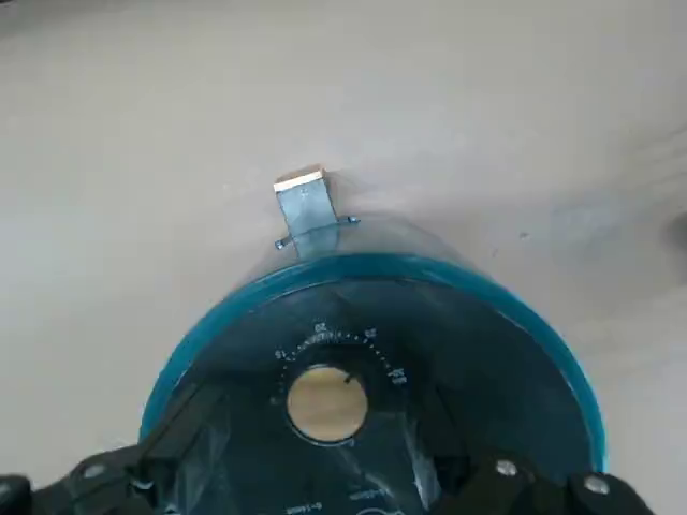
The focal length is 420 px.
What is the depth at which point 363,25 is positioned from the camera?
39.6cm

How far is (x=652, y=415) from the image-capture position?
449 mm

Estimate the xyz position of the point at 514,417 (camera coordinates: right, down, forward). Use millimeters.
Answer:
(72, 67, 176)

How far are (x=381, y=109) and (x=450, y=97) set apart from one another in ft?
0.223

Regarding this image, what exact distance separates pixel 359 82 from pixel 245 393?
1.085 feet

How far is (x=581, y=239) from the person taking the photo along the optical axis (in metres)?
0.422

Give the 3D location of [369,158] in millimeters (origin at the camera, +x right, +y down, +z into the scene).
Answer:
(23, -104, 415)

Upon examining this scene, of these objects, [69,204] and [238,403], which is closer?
[238,403]

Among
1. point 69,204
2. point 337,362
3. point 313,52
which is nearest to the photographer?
point 337,362

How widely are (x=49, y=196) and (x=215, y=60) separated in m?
0.223

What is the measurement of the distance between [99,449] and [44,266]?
0.215 meters

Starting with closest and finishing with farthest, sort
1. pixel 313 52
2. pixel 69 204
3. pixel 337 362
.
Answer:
pixel 337 362, pixel 313 52, pixel 69 204

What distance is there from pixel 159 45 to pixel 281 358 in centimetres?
37.6

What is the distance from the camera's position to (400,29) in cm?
39.6

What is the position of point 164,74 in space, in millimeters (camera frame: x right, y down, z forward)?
(-180, -185, 407)

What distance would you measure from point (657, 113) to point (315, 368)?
0.442m

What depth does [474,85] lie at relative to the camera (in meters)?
0.402

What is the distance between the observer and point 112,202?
0.427 m

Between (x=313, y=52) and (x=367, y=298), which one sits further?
(x=313, y=52)

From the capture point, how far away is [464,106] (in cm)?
40.5

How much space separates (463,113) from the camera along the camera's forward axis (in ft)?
1.333

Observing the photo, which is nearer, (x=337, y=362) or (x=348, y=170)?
(x=337, y=362)

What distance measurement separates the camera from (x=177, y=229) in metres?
0.430
